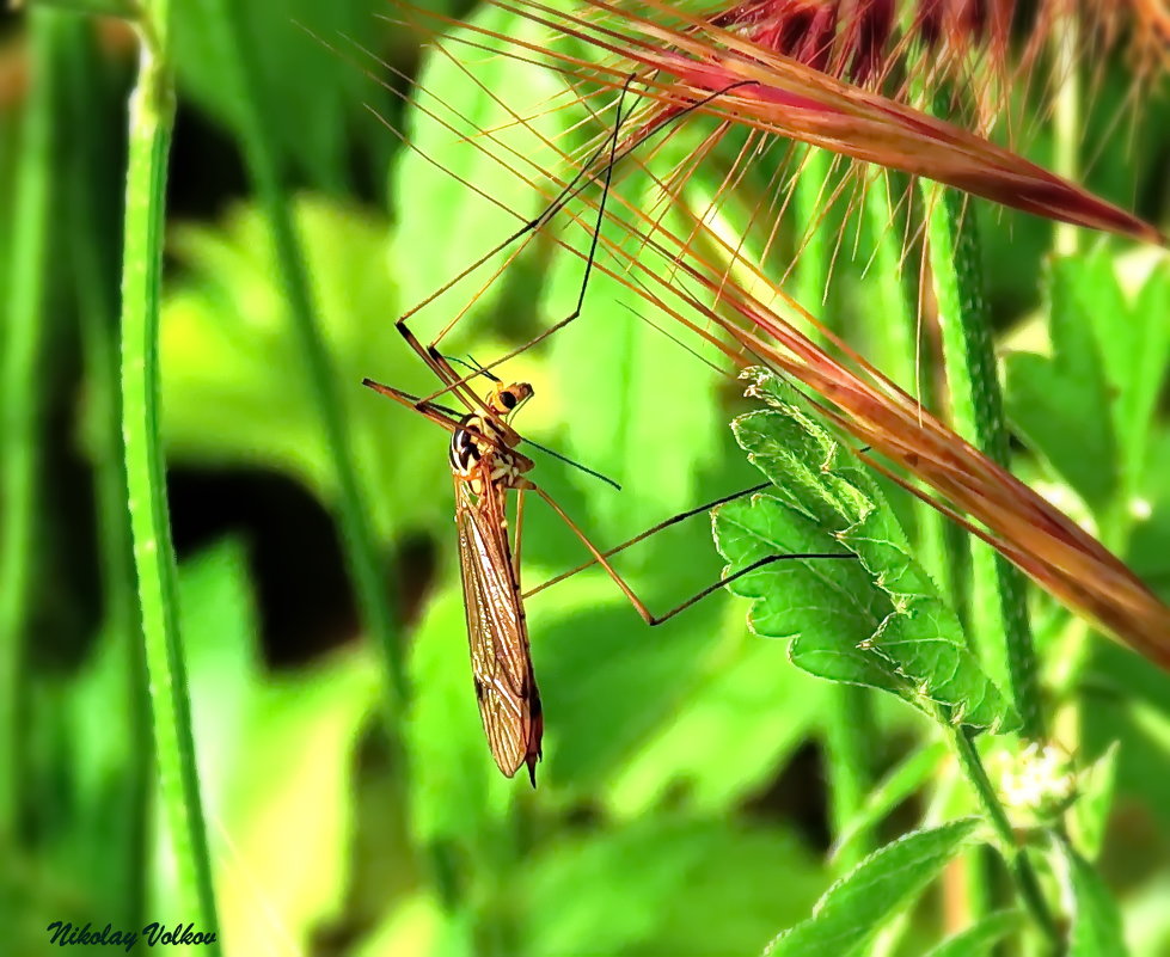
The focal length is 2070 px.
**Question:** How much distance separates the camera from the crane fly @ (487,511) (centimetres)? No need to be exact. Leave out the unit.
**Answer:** 13

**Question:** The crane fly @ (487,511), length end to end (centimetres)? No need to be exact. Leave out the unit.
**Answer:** 4

